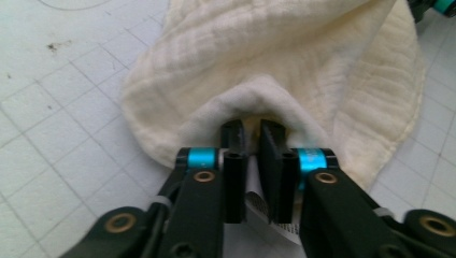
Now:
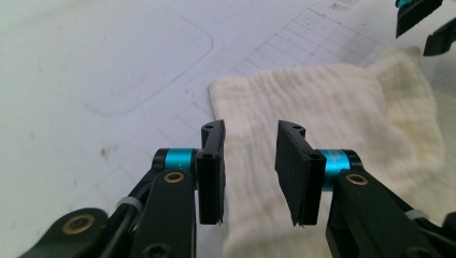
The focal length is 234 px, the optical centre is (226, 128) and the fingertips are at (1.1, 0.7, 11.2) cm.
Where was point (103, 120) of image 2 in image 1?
[56, 15]
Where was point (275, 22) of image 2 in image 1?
out of view
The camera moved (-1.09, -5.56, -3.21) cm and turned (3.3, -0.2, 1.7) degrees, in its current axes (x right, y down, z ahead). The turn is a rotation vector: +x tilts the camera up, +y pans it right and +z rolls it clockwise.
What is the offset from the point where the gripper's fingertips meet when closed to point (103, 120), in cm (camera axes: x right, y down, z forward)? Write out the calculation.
In image 1: (56, 15)
Lens distortion: small
Corrected for the turn = (56, 15) rotated by (-3.3, 0.2, -1.7) degrees = (58, 36)
Parallax in y = 36 − 120 = -84 px
Pixels from centre = 36 − 128 = -92 px
Depth = (focal length × move down − pixels from centre × move ahead) ÷ parallax = (234 × (-5.56) − (-92) × (-3.21)) ÷ (-84) = (-1301.04 − 295.32) ÷ (-84) = -1596.36 ÷ (-84) = 19.0 cm
Right of the camera = (x − centre x) × depth ÷ focal length = (103 − 226) × 19.0 ÷ 234 = -10.0 cm
Down from the camera = (y − centre y) × depth ÷ focal length = (120 − 128) × 19.0 ÷ 234 = -0.6 cm
Offset = (right, down, depth) − fingertips = (-10.0, -0.6, 19.0) − (1.1, 0.7, 11.2) = (-11.1, -1.3, 7.8) cm
Would the fingertips close on that exact spot? no
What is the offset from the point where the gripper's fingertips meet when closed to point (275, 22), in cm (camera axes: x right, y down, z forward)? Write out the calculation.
In image 1: out of view, so can't triangulate
Estimated depth ≈ 28.6 cm
Right of the camera = (x − centre x) × depth ÷ focal length = (275 − 226) × 28.6 ÷ 234 = 6.0 cm
Down from the camera = (y − centre y) × depth ÷ focal length = (22 − 128) × 28.6 ÷ 234 = -13.0 cm
Offset = (right, down, depth) − fingertips = (6.0, -13.0, 28.6) − (1.1, 0.7, 11.2) = (4.9, -13.7, 17.4) cm
Would the fingertips close on that exact spot? no
